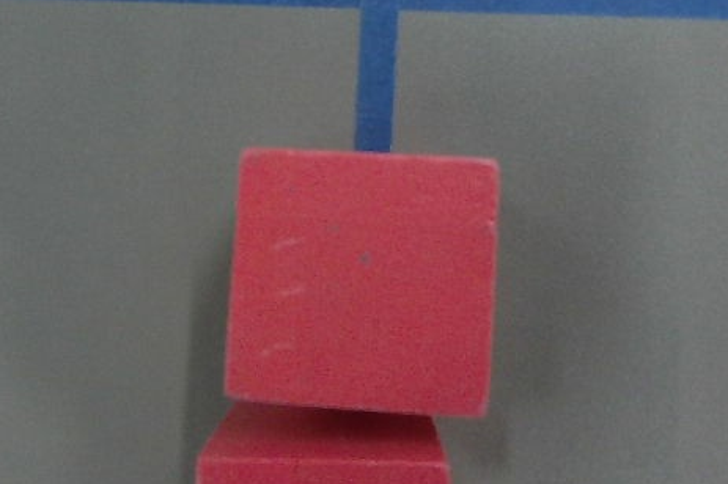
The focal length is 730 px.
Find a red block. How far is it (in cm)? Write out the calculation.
Pixel: (365, 250)
Edges: (233, 272), (492, 289)
Span in the image = sqrt((492 - 233)**2 + (289 - 272)**2) = 260 px
True span ~ 5.0 cm
Distance from the camera = focal length * true span / span in the image = 730 * 5.0 / 260 = 14.0 cm
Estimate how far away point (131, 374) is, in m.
0.193
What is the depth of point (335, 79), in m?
0.193
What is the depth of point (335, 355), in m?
0.139
